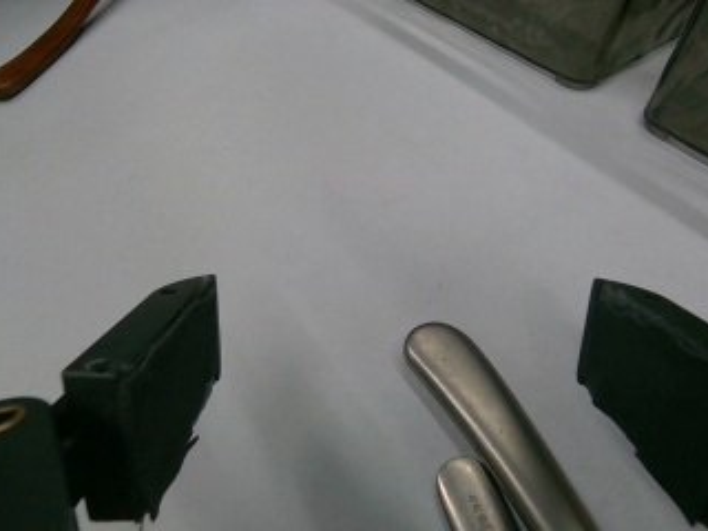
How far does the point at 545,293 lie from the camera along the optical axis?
0.140m

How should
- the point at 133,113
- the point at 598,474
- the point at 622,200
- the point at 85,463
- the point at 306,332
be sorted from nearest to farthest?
the point at 85,463 → the point at 598,474 → the point at 306,332 → the point at 622,200 → the point at 133,113

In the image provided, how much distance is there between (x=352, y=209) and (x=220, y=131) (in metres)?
0.072

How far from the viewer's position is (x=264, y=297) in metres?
0.146

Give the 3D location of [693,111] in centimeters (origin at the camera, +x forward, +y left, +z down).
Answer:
(16.4, -11.7, -5.3)

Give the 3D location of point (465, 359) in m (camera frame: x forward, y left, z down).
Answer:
(0.126, -0.029, 0.025)

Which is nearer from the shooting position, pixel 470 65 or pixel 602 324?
pixel 602 324

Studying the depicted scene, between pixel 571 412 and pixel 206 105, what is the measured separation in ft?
0.598

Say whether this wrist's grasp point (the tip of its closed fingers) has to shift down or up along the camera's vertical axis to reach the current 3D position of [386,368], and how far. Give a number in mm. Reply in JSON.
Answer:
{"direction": "down", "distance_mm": 21}

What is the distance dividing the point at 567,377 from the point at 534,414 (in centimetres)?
1.4

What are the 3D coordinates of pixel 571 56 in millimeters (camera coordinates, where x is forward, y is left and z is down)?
(192, -87, -84)

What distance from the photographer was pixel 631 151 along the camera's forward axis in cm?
17.4

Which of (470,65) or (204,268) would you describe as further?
(470,65)

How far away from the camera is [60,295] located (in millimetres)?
152

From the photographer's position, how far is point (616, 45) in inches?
7.34

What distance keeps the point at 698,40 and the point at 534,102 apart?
56mm

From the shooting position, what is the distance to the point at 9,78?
21.9 centimetres

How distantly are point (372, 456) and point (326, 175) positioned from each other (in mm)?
101

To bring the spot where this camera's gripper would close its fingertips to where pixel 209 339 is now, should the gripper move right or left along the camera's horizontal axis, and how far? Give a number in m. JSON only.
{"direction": "left", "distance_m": 0.034}

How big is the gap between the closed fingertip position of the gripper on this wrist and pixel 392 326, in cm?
2.7

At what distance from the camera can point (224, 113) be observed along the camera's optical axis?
0.669ft

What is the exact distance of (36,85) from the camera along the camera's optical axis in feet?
0.745

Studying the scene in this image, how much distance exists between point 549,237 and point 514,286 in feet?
0.076

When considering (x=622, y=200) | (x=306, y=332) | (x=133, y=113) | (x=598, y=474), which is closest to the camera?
(x=598, y=474)

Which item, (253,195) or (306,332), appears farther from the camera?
(253,195)

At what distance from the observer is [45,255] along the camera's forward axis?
0.531ft

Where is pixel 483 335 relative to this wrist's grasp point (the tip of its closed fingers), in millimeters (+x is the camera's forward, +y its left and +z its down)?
(21, -28, 13)
